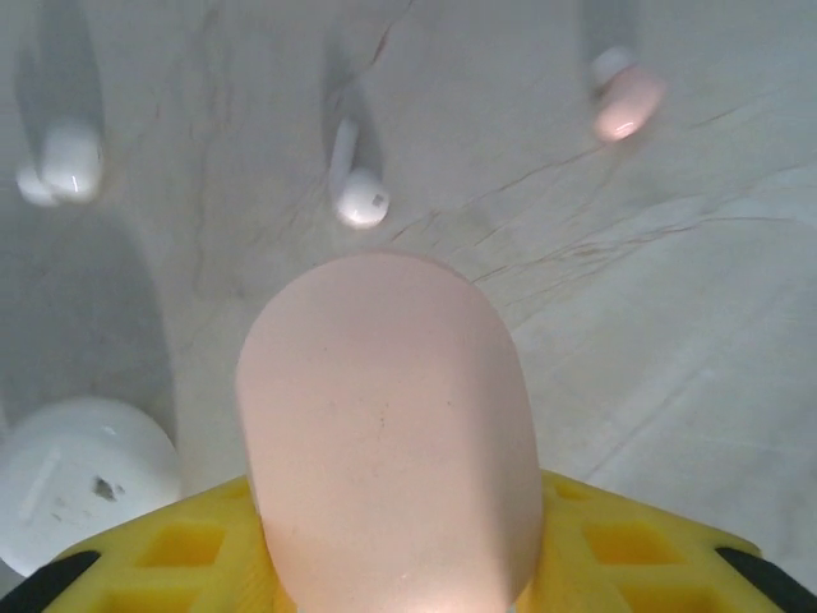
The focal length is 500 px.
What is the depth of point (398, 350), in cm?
6.5
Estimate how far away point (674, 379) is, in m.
0.15
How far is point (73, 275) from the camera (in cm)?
15.2
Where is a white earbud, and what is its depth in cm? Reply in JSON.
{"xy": [359, 194], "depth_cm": 14.7}
